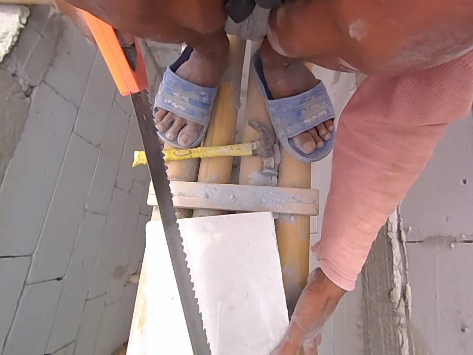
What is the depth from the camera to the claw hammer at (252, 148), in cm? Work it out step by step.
Edge pixels: (134, 151), (280, 157)
Physical size across the line of sight ≈ 28.7 cm
Apparent size = √((280 − 134)² + (157 − 151)²) = 146 px
Focal length ≈ 230 px
Distance = focal length × physical size ÷ apparent size = 230 × 28.7 ÷ 146 = 45.2 cm
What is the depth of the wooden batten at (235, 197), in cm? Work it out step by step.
Edge pixels: (171, 193), (318, 202)
Physical size across the line of sight ≈ 27.1 cm
Apparent size = √((318 − 171)² + (202 − 193)²) = 147 px
Distance = focal length × physical size ÷ apparent size = 230 × 27.1 ÷ 147 = 42.4 cm
